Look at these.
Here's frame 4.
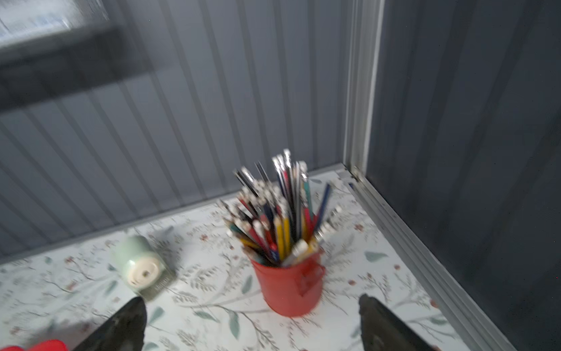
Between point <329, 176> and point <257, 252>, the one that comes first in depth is point <257, 252>.
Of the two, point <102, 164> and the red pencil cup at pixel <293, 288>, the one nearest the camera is the red pencil cup at pixel <293, 288>.
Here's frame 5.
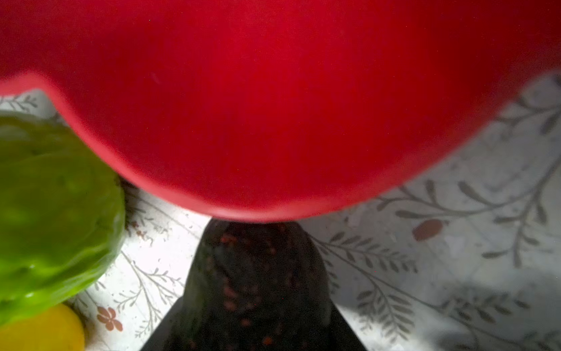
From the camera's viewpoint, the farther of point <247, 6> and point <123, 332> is point <123, 332>.
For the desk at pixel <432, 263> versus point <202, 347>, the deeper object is the desk at pixel <432, 263>.
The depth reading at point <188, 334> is 66 mm.
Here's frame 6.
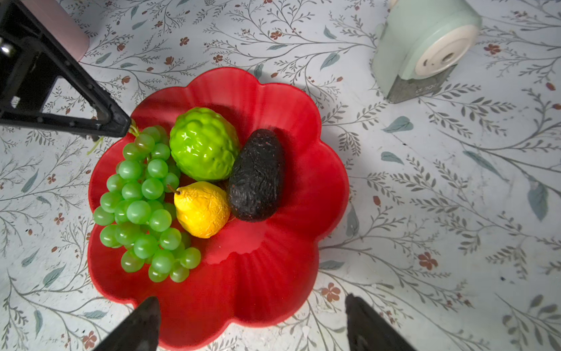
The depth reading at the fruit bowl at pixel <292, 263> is 195 mm.
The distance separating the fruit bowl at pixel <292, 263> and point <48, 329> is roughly 276 mm.
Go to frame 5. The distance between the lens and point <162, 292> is 116 mm.
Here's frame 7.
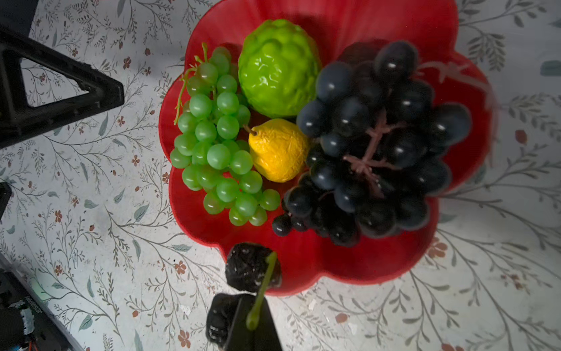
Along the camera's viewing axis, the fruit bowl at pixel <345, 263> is 169 mm out.
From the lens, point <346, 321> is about 204 mm away.
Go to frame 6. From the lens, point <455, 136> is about 260 mm away.
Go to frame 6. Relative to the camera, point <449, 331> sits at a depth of 200 mm.
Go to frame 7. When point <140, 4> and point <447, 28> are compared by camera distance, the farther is point <140, 4>.
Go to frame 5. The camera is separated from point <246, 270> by 69 mm.
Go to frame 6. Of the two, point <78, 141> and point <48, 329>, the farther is point <78, 141>.
